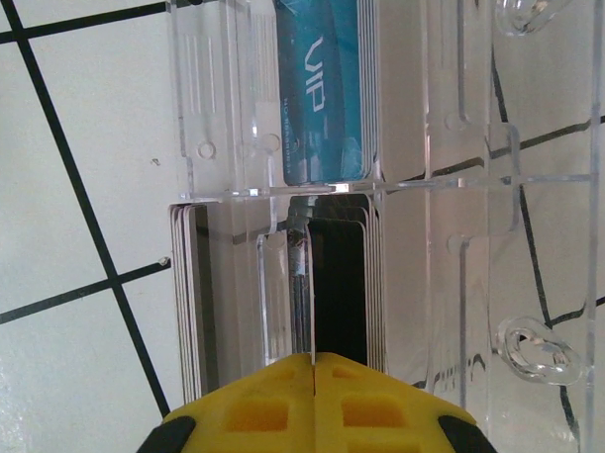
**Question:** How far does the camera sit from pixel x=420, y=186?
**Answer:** about 19.0 cm

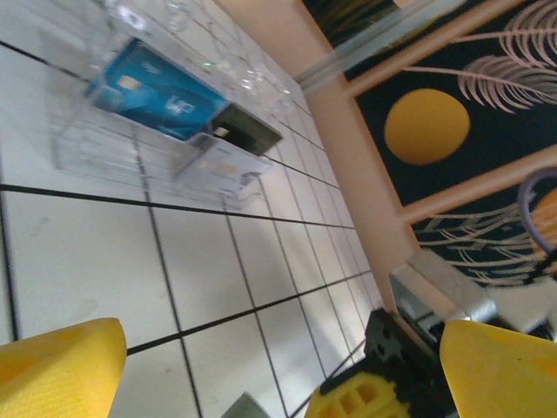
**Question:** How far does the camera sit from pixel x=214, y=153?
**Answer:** about 29.0 cm

